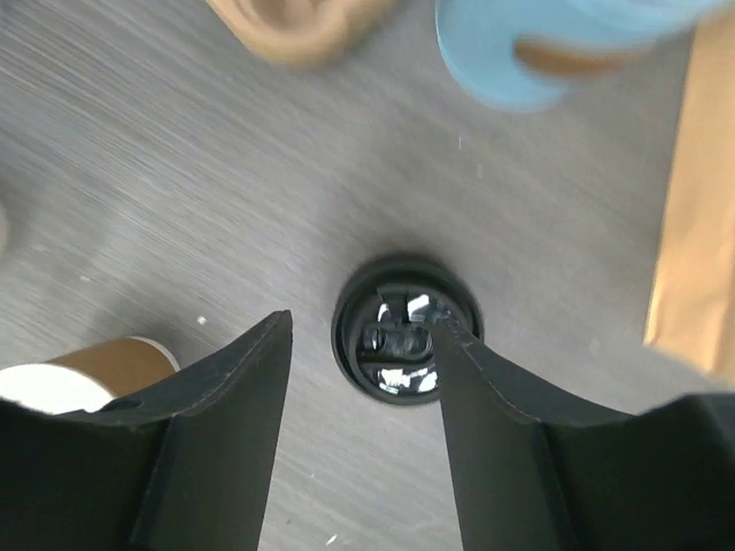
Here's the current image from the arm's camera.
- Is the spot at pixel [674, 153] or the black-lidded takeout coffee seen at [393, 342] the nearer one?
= black-lidded takeout coffee seen at [393, 342]
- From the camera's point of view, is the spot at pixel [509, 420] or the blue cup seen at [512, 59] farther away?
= blue cup seen at [512, 59]
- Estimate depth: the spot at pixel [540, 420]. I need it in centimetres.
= 6.4
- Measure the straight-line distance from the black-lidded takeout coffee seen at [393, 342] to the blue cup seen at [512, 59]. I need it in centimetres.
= 15.0
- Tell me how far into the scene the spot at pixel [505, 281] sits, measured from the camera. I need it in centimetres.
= 29.8
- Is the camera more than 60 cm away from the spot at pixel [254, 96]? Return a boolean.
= false
